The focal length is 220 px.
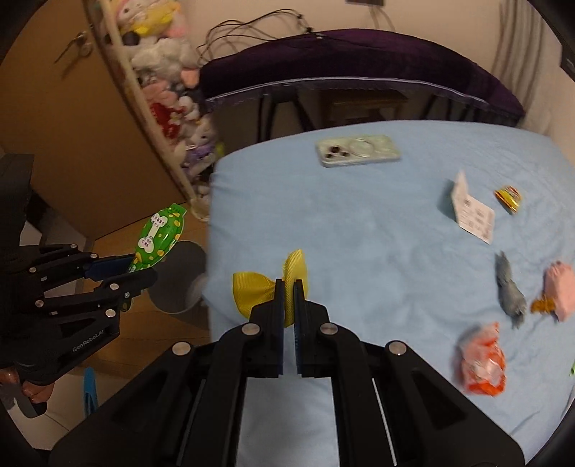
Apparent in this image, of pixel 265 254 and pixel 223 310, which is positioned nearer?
pixel 223 310

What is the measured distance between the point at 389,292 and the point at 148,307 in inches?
38.20

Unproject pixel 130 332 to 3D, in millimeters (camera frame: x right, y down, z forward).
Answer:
(-724, 470, 751)

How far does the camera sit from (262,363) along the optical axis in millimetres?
67

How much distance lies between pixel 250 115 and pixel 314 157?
2.084 feet

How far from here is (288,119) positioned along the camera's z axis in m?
0.95

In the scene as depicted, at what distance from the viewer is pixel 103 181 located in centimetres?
79.1

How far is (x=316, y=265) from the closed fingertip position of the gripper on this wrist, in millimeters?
167

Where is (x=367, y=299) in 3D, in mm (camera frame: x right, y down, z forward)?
(102, 86, 258)

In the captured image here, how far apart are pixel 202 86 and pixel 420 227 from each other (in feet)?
2.17

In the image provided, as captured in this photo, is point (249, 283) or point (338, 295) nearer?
point (249, 283)

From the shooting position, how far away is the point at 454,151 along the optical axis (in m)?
0.38

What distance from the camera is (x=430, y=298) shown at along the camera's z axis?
9.48 inches

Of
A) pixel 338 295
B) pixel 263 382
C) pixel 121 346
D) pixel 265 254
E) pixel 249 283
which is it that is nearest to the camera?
pixel 249 283

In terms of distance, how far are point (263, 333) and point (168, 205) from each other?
119.2 cm

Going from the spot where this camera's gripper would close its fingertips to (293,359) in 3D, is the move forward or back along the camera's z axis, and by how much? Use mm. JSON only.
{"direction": "forward", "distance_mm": 99}

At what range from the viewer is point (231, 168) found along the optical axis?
434 millimetres

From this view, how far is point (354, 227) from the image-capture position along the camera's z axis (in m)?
0.32

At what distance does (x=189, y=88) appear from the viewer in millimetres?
547

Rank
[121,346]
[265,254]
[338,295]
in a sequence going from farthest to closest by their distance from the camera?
[121,346] → [265,254] → [338,295]

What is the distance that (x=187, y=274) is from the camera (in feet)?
2.52

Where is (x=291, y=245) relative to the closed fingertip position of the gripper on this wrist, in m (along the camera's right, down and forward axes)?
(0.005, -0.016, 0.183)

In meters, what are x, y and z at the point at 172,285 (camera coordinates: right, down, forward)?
(-0.401, 0.191, 0.687)

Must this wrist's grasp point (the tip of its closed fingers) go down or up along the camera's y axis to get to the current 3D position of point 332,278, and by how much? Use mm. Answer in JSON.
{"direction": "down", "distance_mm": 25}

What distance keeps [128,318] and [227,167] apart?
0.90 metres

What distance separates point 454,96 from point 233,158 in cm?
84.7

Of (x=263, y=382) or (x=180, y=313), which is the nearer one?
(x=263, y=382)
